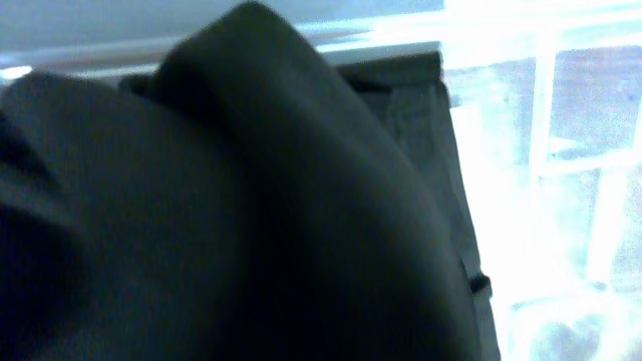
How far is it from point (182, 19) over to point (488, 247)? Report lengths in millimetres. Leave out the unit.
210

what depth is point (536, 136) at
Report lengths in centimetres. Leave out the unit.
18.6

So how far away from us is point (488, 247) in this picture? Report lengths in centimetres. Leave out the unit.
20.3

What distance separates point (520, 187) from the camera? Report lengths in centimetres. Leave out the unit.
19.4

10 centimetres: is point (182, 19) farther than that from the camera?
yes

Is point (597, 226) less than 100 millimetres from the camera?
no

